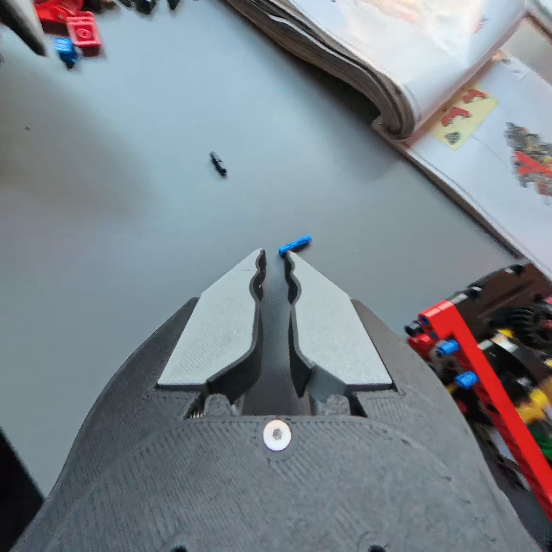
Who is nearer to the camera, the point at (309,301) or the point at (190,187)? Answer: point at (309,301)
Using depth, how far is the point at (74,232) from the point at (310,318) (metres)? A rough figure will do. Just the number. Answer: 0.15
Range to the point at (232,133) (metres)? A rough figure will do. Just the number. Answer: 0.17
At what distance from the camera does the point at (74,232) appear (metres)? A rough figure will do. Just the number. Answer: 0.14
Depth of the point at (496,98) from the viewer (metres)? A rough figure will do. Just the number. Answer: 0.22
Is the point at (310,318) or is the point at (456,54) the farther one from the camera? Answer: point at (456,54)
